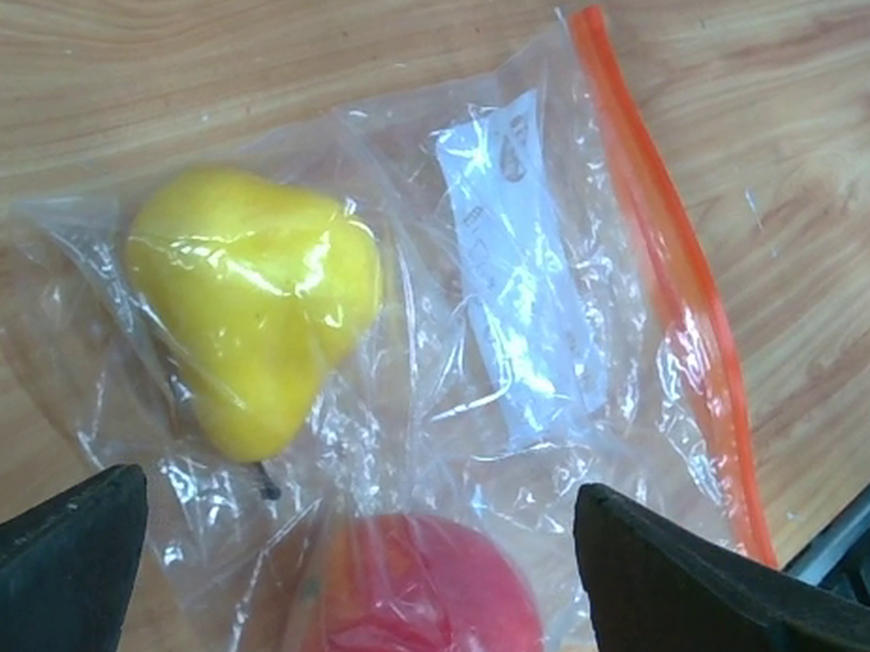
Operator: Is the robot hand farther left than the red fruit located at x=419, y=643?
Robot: Yep
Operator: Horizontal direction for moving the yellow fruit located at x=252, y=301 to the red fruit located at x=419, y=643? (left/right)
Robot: Right
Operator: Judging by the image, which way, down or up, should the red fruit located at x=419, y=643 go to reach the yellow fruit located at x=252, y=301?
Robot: Up
